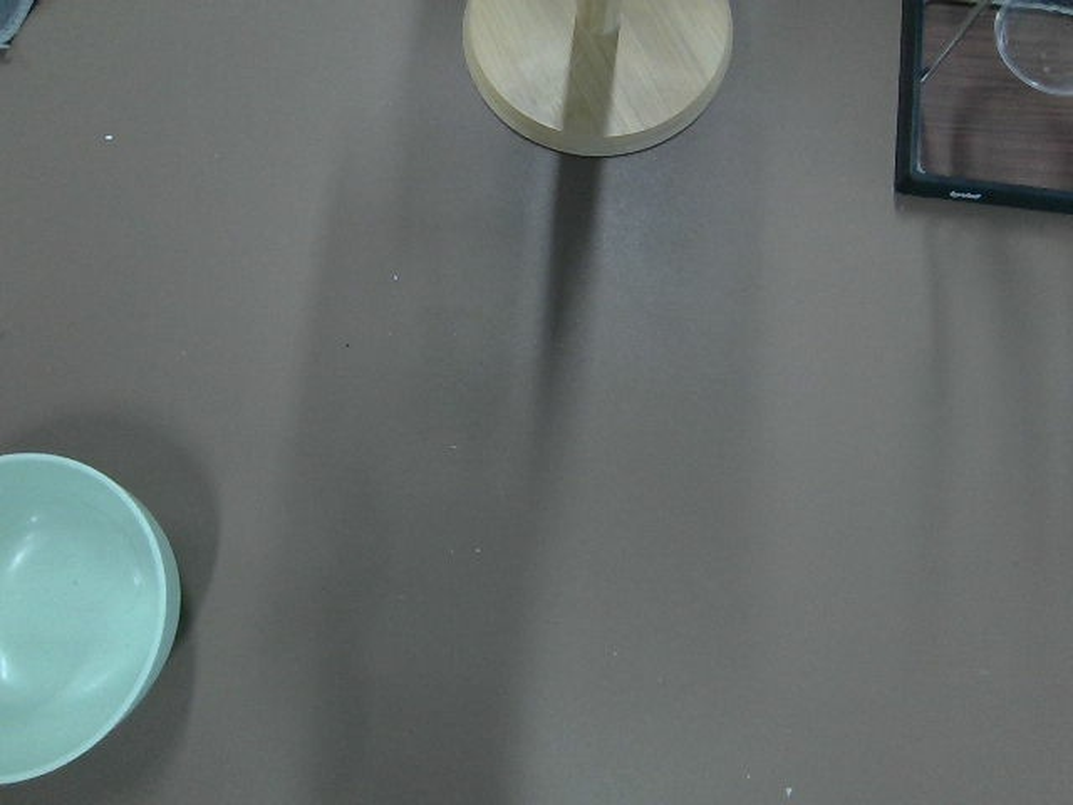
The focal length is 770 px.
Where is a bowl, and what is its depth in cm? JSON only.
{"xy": [88, 562], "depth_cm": 37.9}
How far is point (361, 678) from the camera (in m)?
0.372
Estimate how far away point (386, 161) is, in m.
0.425
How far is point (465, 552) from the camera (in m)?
0.383
